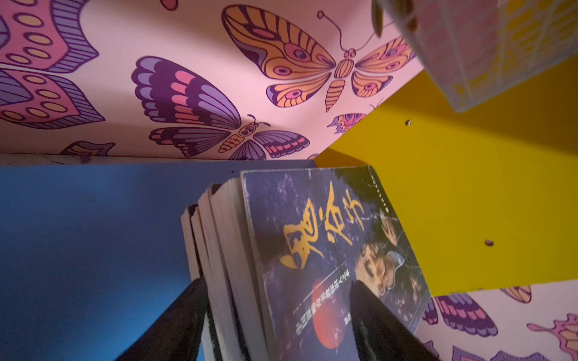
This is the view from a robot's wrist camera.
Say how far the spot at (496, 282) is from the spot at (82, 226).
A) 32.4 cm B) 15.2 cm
A
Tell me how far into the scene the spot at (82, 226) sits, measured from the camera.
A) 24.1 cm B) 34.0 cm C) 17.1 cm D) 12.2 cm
D
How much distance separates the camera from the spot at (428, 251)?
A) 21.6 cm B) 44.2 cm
A
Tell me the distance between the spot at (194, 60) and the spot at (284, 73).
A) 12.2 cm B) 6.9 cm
A
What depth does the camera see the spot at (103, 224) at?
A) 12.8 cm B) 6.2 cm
A
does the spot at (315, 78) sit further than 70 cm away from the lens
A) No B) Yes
A
